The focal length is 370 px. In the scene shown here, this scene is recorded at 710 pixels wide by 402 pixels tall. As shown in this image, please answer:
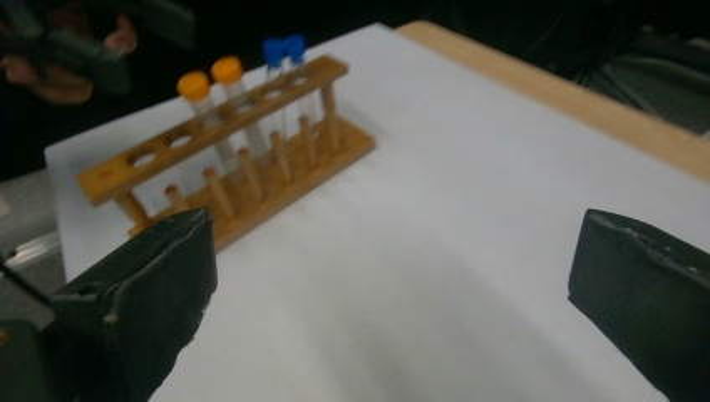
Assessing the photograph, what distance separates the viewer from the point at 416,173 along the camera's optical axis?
0.360m

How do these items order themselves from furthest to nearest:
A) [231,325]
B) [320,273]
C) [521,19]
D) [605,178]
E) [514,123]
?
[521,19] > [514,123] > [605,178] > [320,273] > [231,325]

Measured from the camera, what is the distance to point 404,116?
42.6cm

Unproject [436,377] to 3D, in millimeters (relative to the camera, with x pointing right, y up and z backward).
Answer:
(52, -113, -231)

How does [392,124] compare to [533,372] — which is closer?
[533,372]

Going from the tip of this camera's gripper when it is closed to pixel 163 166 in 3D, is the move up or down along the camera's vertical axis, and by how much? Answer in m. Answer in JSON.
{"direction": "up", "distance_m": 0.032}

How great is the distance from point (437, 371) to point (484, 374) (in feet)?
0.096

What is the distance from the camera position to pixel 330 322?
262mm

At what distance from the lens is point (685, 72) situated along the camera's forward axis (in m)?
1.506

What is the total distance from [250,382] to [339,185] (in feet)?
0.616

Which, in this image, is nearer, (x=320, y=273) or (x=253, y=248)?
(x=320, y=273)

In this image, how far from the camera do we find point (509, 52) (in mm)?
1465

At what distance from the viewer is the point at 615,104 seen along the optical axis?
1.448ft

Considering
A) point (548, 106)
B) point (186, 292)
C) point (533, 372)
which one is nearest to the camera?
point (186, 292)

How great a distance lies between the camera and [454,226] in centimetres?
31.2

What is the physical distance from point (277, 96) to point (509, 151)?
9.27 inches

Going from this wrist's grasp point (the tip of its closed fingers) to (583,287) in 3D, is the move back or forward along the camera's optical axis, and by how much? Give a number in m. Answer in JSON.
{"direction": "back", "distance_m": 0.031}

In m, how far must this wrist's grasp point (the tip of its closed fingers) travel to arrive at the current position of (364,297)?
0.174

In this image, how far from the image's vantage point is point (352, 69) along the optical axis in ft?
1.678

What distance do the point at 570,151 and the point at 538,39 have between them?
1.259 meters

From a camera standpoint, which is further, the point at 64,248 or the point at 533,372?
the point at 64,248

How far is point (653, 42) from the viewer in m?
1.665

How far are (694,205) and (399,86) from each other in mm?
321

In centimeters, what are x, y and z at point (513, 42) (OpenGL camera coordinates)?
(63.0, 62.6, -143.5)

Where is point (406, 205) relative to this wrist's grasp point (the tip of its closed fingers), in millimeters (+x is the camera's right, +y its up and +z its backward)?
(38, 2, -220)

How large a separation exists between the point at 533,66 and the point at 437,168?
1390 millimetres

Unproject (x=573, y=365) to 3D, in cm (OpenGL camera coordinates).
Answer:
(13.9, -10.5, -23.0)
